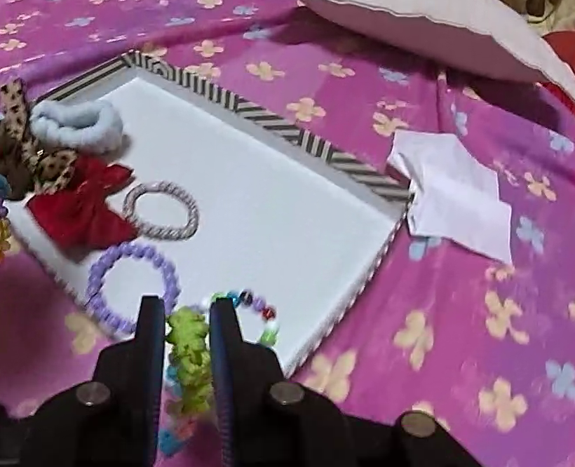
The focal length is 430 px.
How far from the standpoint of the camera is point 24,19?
1.706 ft

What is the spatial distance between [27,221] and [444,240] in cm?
33.6

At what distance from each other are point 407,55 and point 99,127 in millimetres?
444

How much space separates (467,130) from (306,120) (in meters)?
0.193

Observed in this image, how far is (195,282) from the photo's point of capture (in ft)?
0.953

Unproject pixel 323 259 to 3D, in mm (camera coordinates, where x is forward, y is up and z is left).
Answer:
(320, -20, -27)

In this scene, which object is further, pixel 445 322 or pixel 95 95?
pixel 95 95

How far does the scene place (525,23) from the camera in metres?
0.453

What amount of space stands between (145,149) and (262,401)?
0.327 metres

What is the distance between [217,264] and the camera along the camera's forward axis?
30.3 centimetres

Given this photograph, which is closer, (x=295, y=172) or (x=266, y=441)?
(x=266, y=441)

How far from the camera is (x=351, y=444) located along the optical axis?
2.77 inches

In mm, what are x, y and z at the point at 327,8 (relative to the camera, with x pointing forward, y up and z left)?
(474, 270, -62)

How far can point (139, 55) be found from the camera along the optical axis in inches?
16.18

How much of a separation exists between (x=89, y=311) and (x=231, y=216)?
0.130m

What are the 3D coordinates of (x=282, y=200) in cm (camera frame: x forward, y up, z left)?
(35.0, 2.7, 0.4)

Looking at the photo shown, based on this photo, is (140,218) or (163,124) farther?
(163,124)

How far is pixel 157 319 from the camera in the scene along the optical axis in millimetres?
108

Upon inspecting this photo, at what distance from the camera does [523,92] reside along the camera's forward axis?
544 millimetres

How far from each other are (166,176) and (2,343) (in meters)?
0.190

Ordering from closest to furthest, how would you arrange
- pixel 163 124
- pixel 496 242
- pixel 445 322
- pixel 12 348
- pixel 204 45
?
pixel 12 348
pixel 445 322
pixel 496 242
pixel 163 124
pixel 204 45

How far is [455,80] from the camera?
0.534m

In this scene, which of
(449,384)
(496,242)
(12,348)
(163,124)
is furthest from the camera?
(163,124)
